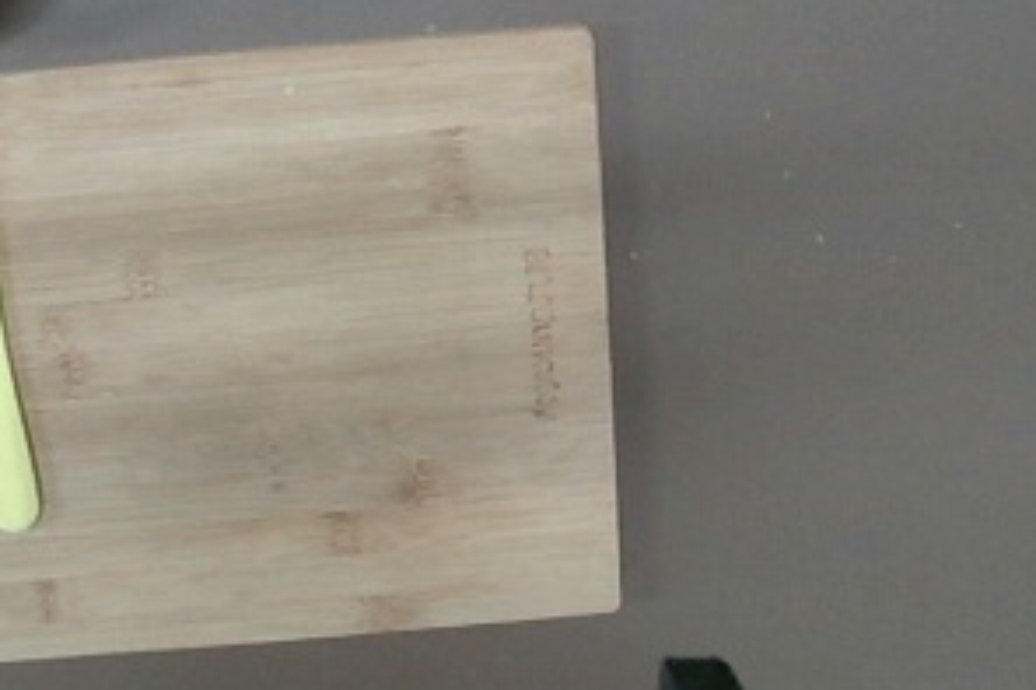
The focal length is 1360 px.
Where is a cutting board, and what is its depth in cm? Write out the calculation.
Pixel: (309, 274)
Edge pixels: (170, 62), (218, 641)
Size in the image = √((218 - 170)² + (641 - 62)²) = 581 px
True size ≈ 23.5 cm
Depth = focal length × true size / size in the image = 1360 × 23.5 / 581 = 55.0 cm
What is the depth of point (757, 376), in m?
0.547
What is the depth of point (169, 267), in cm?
52.3
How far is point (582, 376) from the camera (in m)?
0.532
